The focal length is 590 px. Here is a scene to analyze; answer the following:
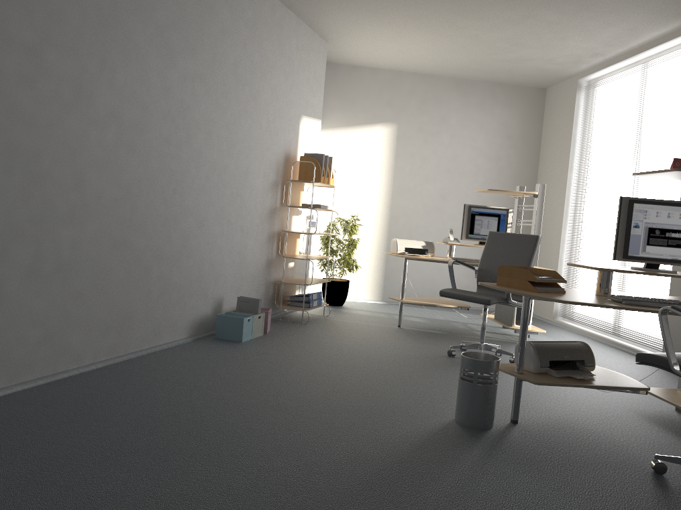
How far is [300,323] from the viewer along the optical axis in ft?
19.0

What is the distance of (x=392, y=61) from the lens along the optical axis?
7164 mm

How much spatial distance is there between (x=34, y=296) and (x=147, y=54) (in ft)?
5.56

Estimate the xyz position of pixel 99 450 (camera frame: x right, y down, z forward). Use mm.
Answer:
(-996, 808, 2461)

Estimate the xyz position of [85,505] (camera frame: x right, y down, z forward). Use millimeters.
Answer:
(-859, 846, 2005)

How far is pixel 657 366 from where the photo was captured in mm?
2660

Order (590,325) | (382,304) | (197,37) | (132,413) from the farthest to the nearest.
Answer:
1. (382,304)
2. (590,325)
3. (197,37)
4. (132,413)

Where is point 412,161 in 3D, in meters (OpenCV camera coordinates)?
(0.93, -1.21, 7.69)

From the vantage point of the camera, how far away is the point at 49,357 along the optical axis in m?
3.32

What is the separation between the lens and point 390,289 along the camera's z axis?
777 centimetres

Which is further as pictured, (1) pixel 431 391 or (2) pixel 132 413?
(1) pixel 431 391

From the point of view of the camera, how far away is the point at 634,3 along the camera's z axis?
4.83m

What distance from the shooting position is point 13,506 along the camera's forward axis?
6.42 ft

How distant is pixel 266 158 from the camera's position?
18.2ft

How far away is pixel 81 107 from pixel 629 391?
339cm

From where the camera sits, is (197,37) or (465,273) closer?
(197,37)

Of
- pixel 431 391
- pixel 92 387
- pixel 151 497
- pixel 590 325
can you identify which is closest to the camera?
pixel 151 497

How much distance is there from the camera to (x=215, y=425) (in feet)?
9.37

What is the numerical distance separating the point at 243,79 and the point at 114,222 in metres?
1.92

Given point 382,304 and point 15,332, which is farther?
point 382,304

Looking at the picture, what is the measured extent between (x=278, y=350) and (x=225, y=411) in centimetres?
147

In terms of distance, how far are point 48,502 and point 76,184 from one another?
191 centimetres

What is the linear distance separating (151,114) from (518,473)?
307 cm
